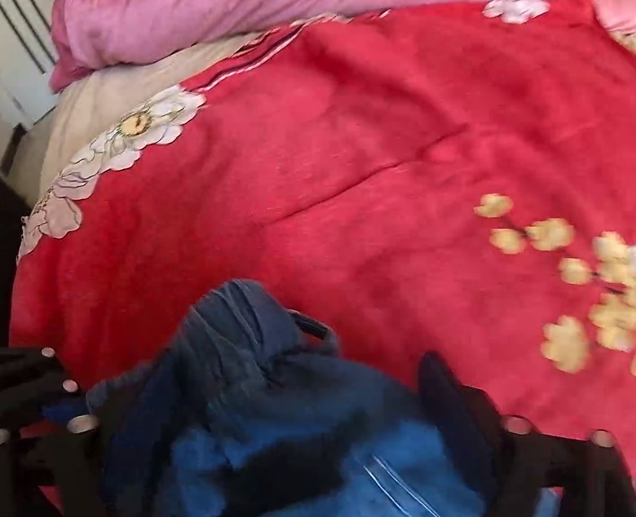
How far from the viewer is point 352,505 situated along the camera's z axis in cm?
7.4

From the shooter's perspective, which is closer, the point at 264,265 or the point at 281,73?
the point at 264,265

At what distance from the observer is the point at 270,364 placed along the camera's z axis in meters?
0.09

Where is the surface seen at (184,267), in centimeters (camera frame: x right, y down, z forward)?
(-6.6, 0.4, 15.8)

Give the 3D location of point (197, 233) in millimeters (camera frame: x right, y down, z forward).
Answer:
(-61, -13, 166)

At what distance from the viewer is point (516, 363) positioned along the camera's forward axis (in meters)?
0.11

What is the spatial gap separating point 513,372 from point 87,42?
1.703ft

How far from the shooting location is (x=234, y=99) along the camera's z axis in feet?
0.78

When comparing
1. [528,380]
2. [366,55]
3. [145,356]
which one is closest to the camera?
[528,380]

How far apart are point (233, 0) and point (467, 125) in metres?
0.28

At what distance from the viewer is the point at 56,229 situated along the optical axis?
17.5 cm

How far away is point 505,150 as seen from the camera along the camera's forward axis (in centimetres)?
16.4

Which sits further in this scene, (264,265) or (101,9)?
(101,9)

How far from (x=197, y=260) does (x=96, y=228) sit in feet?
0.30

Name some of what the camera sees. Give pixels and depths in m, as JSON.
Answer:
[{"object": "floor", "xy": [32, 158], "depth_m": 1.506}, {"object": "pants", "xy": [303, 471], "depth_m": 0.079}]

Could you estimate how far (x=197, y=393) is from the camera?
0.295 feet

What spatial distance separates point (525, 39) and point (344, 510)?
380mm

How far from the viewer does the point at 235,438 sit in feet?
0.27
